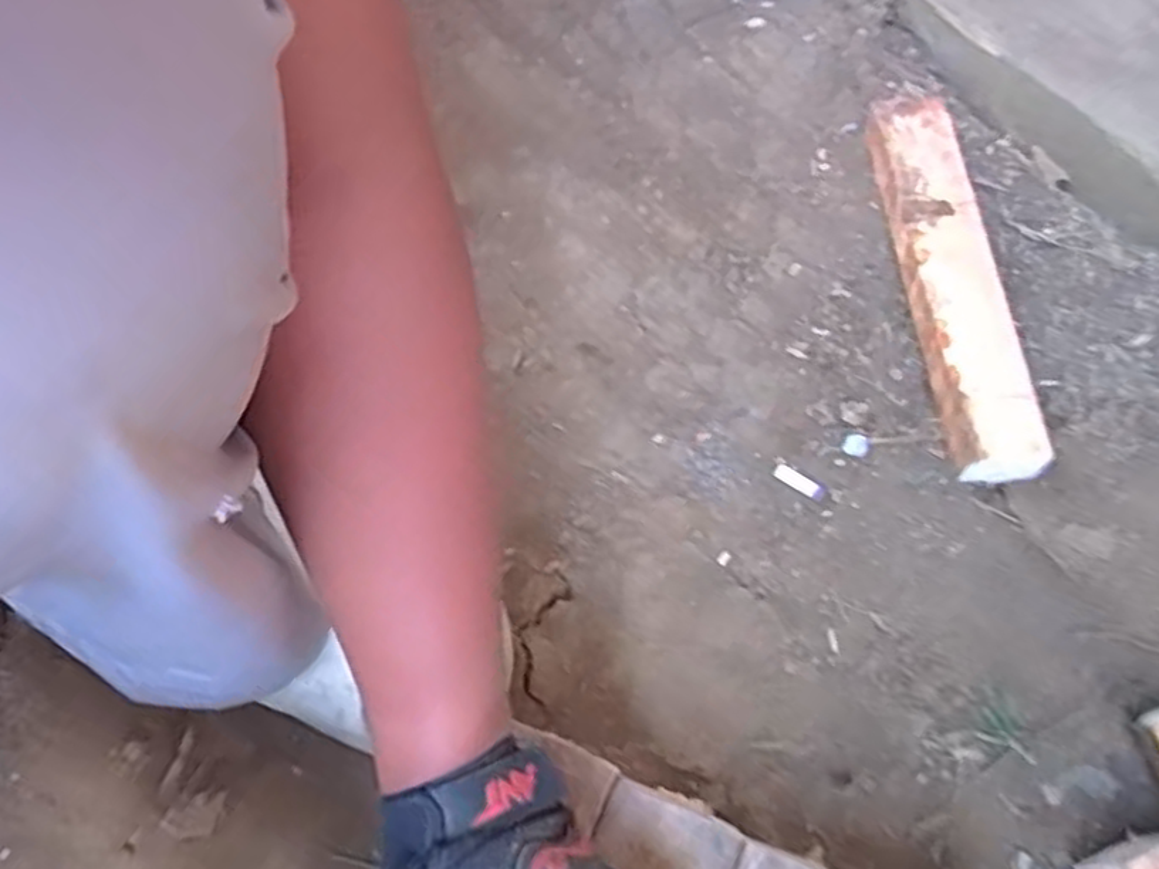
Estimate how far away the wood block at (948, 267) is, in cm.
57.7
